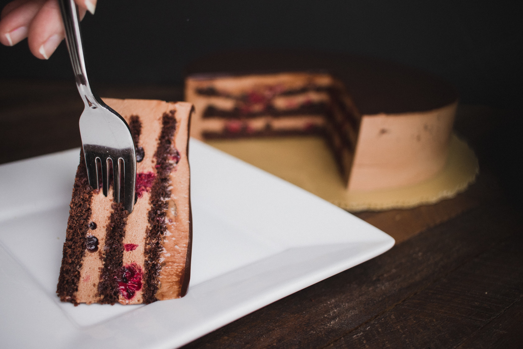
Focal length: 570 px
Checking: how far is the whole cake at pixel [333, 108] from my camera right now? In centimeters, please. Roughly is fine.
51 cm.
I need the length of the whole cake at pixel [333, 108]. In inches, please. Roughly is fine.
9 in.
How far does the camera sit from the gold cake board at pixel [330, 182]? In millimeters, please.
423 mm.
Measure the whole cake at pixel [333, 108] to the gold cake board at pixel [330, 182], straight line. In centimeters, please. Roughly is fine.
11 cm.
